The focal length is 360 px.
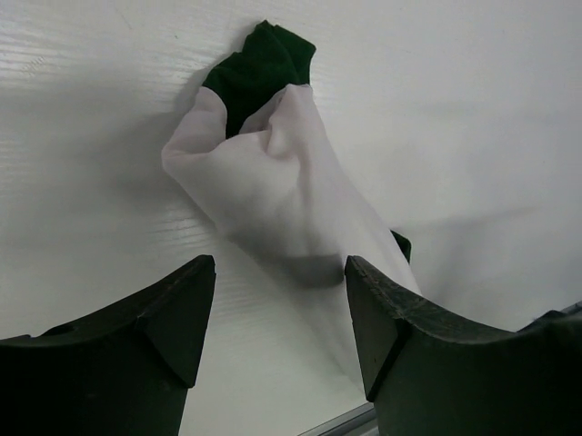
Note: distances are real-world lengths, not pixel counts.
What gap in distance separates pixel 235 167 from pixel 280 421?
0.761ft

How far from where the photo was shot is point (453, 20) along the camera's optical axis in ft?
0.861

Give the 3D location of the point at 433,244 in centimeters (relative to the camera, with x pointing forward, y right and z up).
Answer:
(33.1, 13.0, -2.0)

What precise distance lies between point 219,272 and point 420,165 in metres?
0.182

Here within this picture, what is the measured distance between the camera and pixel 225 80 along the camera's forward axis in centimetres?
18.0

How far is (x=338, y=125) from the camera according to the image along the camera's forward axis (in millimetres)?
234

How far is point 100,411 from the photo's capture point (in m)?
0.067

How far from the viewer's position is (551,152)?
406 millimetres

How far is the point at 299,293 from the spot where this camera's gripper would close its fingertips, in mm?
28

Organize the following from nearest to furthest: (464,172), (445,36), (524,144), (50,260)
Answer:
(50,260), (445,36), (464,172), (524,144)

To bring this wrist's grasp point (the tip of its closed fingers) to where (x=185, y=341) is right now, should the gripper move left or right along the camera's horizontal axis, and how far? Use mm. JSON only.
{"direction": "left", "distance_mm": 29}

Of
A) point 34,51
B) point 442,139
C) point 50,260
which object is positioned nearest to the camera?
point 34,51

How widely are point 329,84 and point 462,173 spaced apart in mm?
172

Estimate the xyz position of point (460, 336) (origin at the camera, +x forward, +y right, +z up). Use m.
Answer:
(0.064, 0.030, -0.021)

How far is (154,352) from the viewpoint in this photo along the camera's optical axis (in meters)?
0.088

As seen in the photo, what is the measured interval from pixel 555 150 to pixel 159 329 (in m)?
0.477

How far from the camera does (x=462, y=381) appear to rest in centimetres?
5.4

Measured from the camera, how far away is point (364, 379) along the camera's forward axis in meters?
0.121

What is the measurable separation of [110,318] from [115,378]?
18 millimetres

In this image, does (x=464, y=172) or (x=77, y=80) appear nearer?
(x=77, y=80)

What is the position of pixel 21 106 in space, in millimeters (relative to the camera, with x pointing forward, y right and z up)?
(145, -112, 48)

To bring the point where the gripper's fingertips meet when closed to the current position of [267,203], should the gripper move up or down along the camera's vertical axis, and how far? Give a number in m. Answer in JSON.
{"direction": "up", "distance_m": 0.024}

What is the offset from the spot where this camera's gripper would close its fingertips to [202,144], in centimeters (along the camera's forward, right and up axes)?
(1.3, -3.6, 5.2)

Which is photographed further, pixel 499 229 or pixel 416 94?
pixel 499 229

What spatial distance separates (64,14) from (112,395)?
0.153 meters

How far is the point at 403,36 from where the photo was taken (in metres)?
0.242

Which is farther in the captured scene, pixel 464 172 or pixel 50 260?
pixel 464 172
